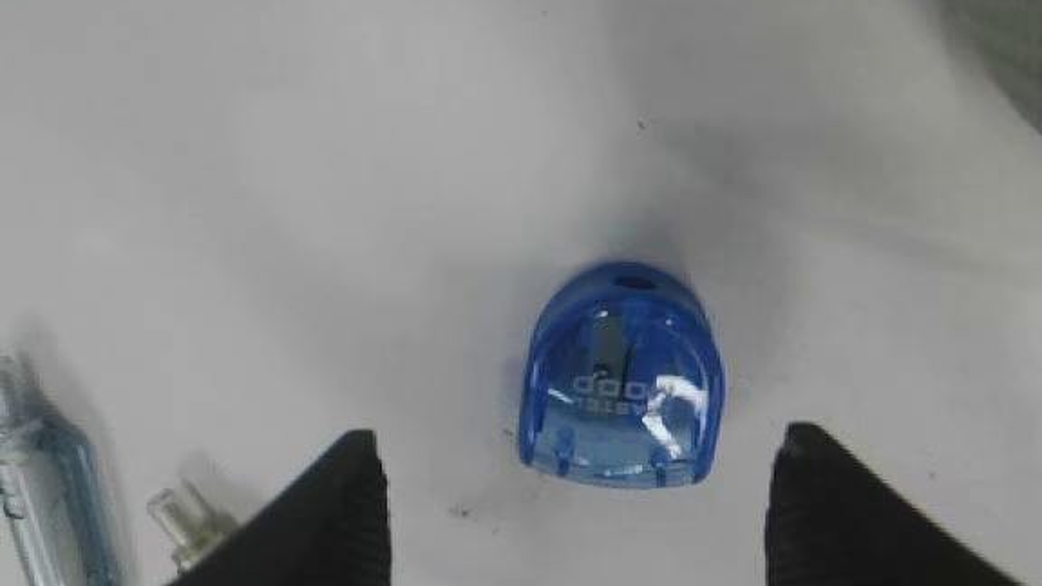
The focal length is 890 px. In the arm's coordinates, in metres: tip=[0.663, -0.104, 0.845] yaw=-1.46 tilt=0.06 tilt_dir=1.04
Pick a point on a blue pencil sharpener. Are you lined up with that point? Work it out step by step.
Blue pencil sharpener: at (625, 371)
Spot straight below the gripper: (579, 332)
Error right in the image ≈ 0.008 m
Error up in the image ≈ -0.007 m
Image right, in the arm's axes = (cos(yaw), sin(yaw)) = (cos(-1.46), sin(-1.46)) = (0.111, -0.994)
Image up, in the arm's axes = (-sin(yaw), cos(yaw)) = (0.994, 0.111)
Move = error right · image right + error up · image up = 0.008 · (0.111, -0.994) + (-0.007) · (0.994, 0.111) = (-0.006, -0.009) m
Goal = tip + move = (0.663, -0.104) + (-0.006, -0.009) = (0.657, -0.113) m
Length of the move = √((-0.006)² + (-0.009)²) = 0.011 m
Lined up (within 0.02 m)? 0.011 < 0.02, so yes
